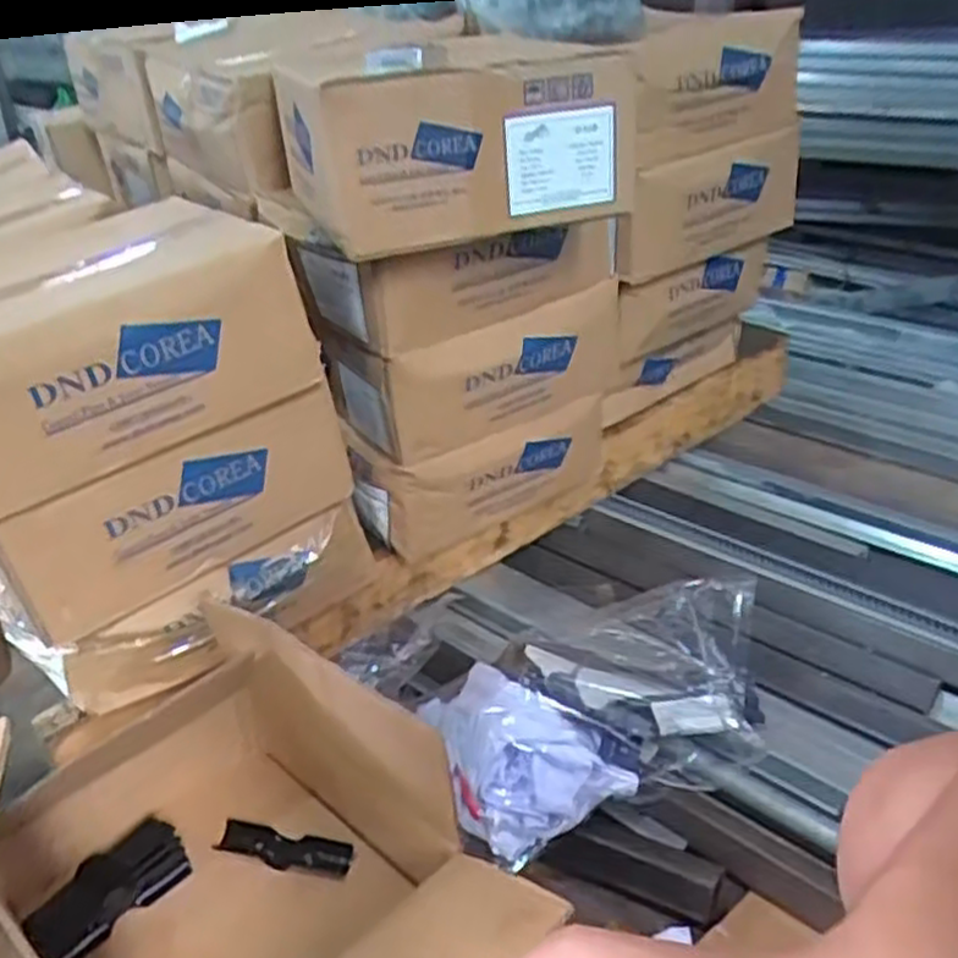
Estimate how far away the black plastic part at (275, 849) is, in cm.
82.3
